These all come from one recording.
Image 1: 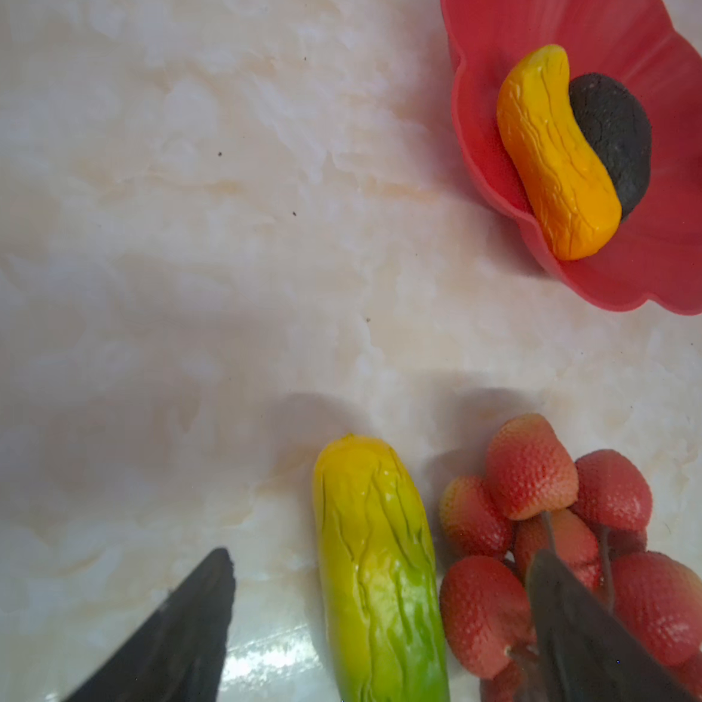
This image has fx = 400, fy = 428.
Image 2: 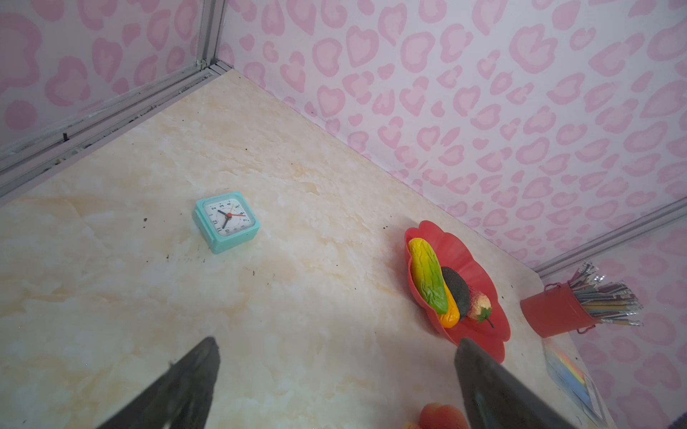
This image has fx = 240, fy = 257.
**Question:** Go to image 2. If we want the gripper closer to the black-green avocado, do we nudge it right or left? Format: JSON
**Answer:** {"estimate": "right"}

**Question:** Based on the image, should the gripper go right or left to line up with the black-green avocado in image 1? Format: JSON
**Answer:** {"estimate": "right"}

